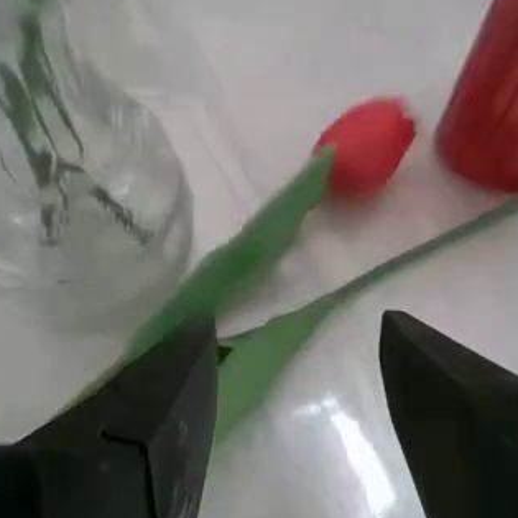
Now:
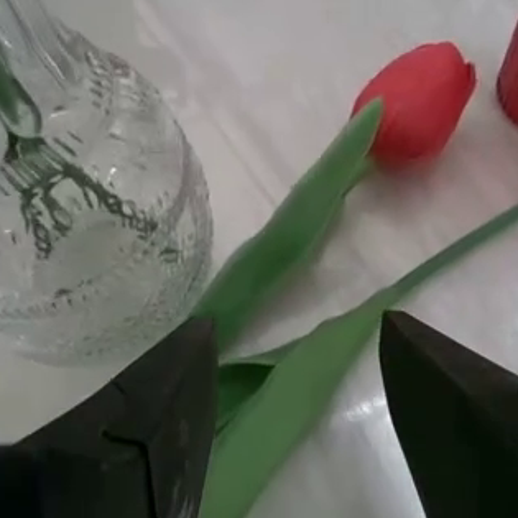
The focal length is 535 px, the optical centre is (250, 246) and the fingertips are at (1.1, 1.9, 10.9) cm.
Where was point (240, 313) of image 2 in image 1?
[212, 306]
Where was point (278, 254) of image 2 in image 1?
[244, 260]
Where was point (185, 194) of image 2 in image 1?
[177, 210]
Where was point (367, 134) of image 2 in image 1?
[323, 170]
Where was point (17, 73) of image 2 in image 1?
[72, 120]
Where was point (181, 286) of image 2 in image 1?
[164, 281]
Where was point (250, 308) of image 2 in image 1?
[218, 301]
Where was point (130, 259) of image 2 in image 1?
[130, 258]
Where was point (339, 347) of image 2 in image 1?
[286, 339]
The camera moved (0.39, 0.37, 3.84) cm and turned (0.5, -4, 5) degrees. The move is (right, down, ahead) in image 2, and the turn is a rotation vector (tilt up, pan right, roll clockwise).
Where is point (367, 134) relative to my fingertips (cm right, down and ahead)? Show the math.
Match in image 1: (323, 170)
Lens distortion: small
Without the rotation = (323, 170) rotated by (-0.5, 4, -5) degrees = (354, 166)
Shift in y = 166 - 134 = 32 px
Pixels from centre = 166 - 246 = -80 px
Depth = (focal length × move down - pixels from centre × move ahead) / shift = (535 × 0.37 - (-80) × 3.84) / 32 = (197.95 - (-307.2)) / 32 = 505.15 / 32 = 15.8 cm
Right of the camera = (x - centre x) × depth / focal length = (367 - 250) × 15.8 / 535 = 3.5 cm
Down from the camera = (y - centre y) × depth / focal length = (134 - 246) × 15.8 / 535 = -3.3 cm
Offset = (right, down, depth) - fingertips = (3.5, -3.3, 15.8) - (1.1, 1.9, 10.9) = (2.4, -5.2, 4.9) cm
Is that point where the fingertips would close? no
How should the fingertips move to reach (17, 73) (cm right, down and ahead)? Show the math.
Match in image 1: (72, 120)
Lens distortion: small
Without the rotation = (72, 120) rotated by (-0.5, 4, -5) degrees = (103, 142)
Shift in x = 103 - 17 = 86 px
Pixels from centre = 103 - 250 = -147 px
Depth = (focal length × move right - pixels from centre × move ahead) / shift = (535 × 0.39 - (-147) × 3.84) / 86 = (208.65 - (-564.48)) / 86 = 773.13 / 86 = 9.0 cm
Right of the camera = (x - centre x) × depth / focal length = (17 - 250) × 9.0 / 535 = -3.9 cm
Down from the camera = (y - centre y) × depth / focal length = (73 - 246) × 9.0 / 535 = -2.9 cm
Offset = (right, down, depth) - fingertips = (-3.9, -2.9, 9.0) - (1.1, 1.9, 10.9) = (-5.0, -4.8, -1.9) cm
Is that point where the fingertips would close? no
